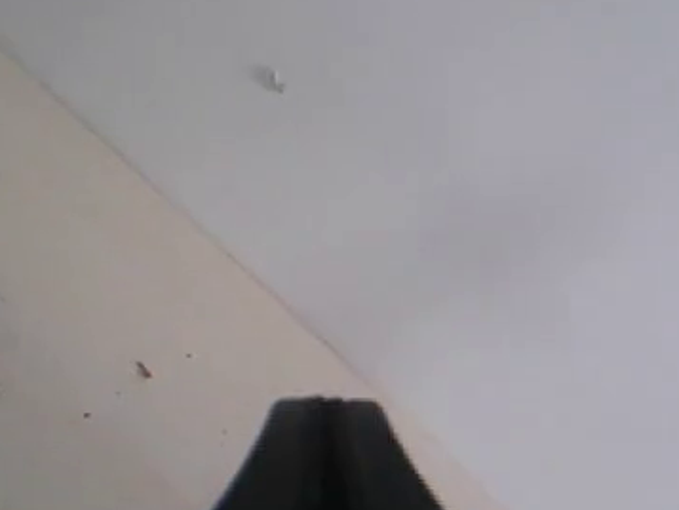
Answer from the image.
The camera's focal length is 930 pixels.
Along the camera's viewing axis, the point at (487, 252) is 73.8cm out.
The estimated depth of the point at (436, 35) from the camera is 64.1cm.
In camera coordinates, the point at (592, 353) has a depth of 79.6cm.
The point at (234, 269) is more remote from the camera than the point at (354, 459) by 64.4cm.
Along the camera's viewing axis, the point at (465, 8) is 63.2cm out.
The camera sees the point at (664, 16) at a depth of 64.2cm.
